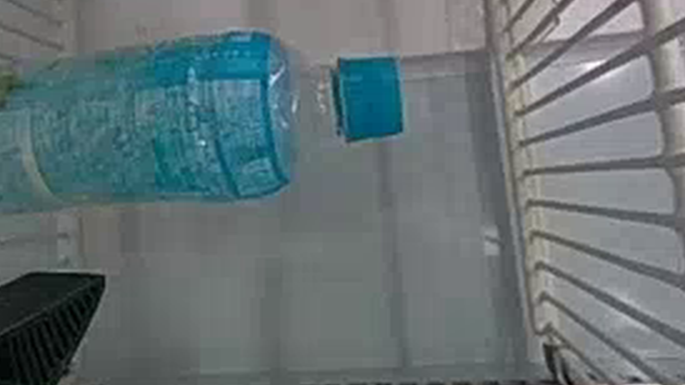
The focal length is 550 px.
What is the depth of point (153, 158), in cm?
18.9
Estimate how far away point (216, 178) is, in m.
0.19
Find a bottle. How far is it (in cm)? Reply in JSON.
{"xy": [171, 121], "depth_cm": 18.5}
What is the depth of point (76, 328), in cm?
15.3
